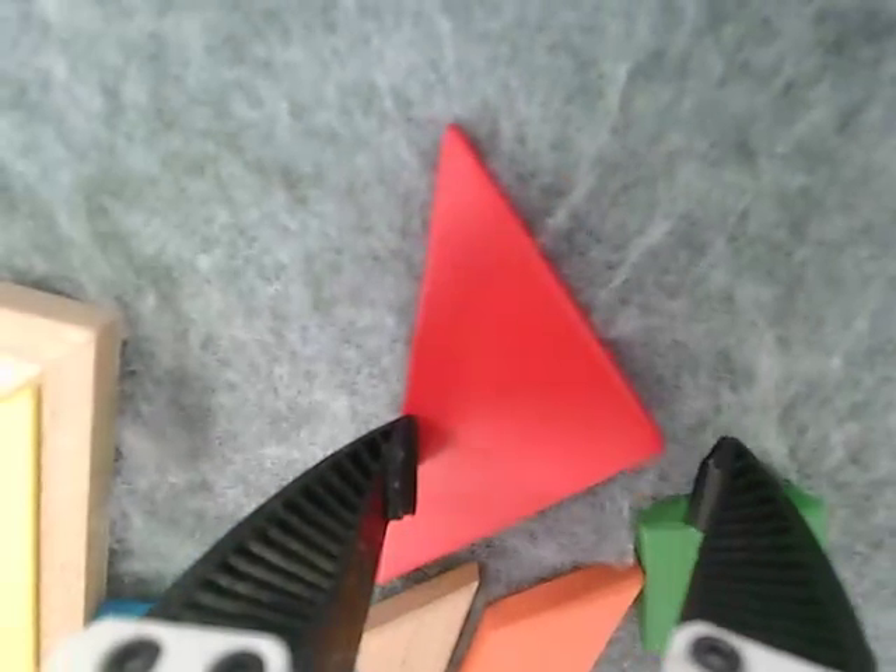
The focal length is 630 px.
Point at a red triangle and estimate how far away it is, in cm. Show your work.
Position in the image: (497, 363)
Opposite edges: (411, 352), (629, 384)
Apparent span = √((629 − 411)² + (384 − 352)²) = 220 px
Actual span ≈ 3.8 cm
Depth = focal length × actual span / apparent span = 630 × 3.8 / 220 = 10.9 cm
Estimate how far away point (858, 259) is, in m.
0.107
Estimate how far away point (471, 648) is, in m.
0.142
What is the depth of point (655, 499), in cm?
12.9
